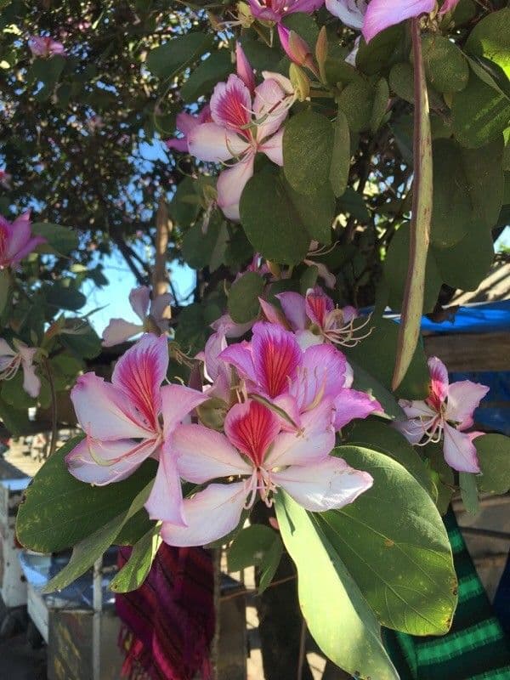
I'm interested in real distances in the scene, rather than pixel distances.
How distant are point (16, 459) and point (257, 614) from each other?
5.90m

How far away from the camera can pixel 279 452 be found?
46 centimetres

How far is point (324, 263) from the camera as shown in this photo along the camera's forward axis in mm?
949

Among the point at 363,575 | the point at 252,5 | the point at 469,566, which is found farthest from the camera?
the point at 469,566

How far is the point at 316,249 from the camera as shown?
34.8 inches

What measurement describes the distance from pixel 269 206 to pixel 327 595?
403 millimetres

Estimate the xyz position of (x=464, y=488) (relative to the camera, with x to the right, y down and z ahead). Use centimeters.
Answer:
(23, 16, 77)

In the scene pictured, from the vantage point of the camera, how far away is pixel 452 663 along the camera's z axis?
1504mm

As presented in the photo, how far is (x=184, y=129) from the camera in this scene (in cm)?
95

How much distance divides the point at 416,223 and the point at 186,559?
1.99 m

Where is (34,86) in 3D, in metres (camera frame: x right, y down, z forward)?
(-0.69, -0.79, 2.21)

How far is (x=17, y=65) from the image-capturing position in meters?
2.33

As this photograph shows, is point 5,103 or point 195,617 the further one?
point 5,103

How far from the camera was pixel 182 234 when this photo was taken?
128cm

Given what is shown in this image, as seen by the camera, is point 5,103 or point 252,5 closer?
point 252,5

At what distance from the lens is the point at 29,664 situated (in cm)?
374

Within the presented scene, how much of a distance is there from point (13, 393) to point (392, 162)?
112cm

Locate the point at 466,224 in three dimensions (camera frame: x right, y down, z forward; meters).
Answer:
(0.18, -0.10, 0.61)

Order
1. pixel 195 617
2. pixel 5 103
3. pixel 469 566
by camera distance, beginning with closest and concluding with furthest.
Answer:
pixel 469 566 → pixel 195 617 → pixel 5 103

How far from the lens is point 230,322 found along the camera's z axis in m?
0.82

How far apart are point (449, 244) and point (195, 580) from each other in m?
1.80

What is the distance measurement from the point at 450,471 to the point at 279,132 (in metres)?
0.44
